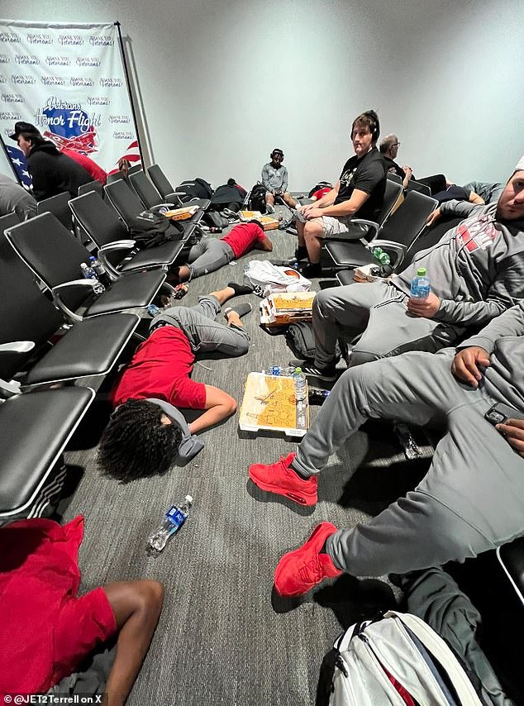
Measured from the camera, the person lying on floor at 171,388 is 1.5 m away.
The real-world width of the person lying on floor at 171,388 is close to 0.4 m.
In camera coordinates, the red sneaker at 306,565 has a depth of 1.1 m.
